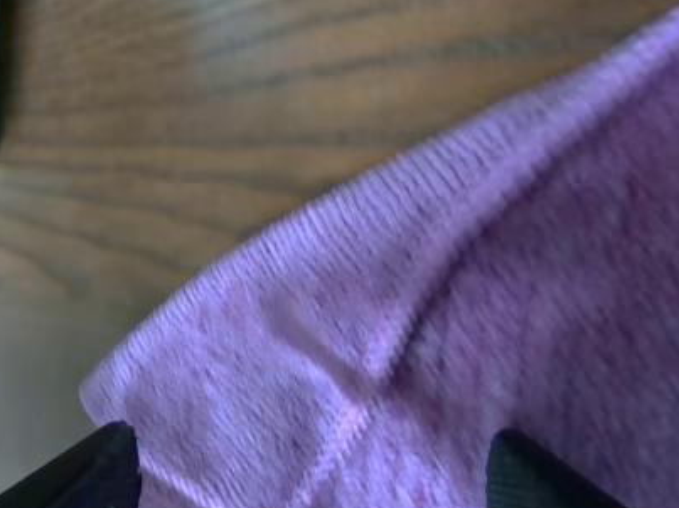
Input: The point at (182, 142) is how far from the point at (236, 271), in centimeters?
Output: About 4.7 cm.
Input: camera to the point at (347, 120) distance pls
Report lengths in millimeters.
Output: About 126 mm.
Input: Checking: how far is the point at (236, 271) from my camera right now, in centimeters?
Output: About 14.4 cm.
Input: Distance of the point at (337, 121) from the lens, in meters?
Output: About 0.127 m.
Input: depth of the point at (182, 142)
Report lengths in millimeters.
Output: About 163 mm.
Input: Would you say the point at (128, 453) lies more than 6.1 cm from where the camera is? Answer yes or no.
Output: Yes.
